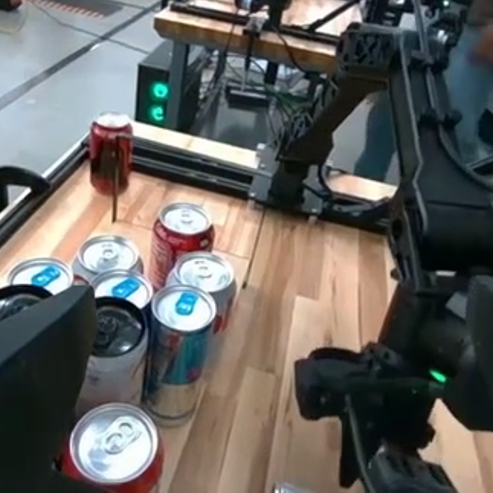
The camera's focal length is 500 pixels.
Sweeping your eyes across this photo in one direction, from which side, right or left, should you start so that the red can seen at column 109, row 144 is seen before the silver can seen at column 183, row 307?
left
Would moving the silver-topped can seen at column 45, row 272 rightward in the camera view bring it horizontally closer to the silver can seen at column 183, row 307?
yes
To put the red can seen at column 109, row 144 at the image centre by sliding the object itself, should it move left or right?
right
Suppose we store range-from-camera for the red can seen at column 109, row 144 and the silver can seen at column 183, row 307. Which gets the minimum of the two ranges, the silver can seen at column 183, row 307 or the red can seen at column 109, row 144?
the silver can
